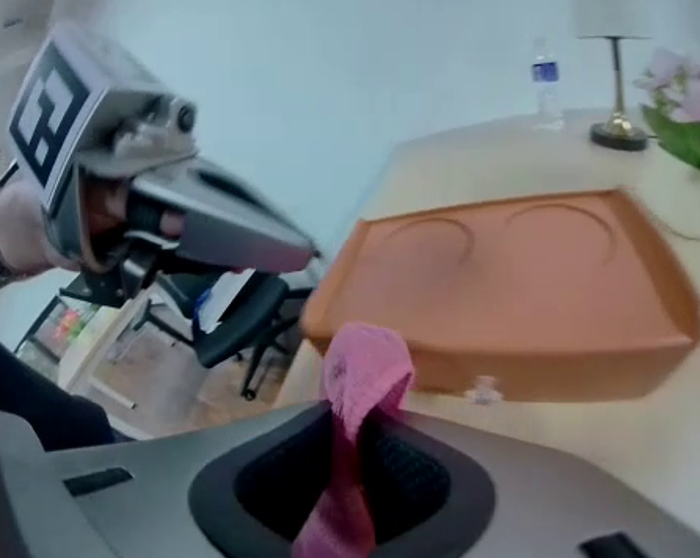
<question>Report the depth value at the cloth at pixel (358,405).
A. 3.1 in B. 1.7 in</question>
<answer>A</answer>
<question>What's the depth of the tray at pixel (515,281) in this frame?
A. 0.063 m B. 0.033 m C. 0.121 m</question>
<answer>C</answer>
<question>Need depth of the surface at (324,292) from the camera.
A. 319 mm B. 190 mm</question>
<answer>B</answer>
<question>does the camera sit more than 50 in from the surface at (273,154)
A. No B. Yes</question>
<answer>A</answer>
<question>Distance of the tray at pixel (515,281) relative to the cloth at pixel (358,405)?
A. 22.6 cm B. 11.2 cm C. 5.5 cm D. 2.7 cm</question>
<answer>B</answer>
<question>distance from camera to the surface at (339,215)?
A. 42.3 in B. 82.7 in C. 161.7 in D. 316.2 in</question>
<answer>A</answer>
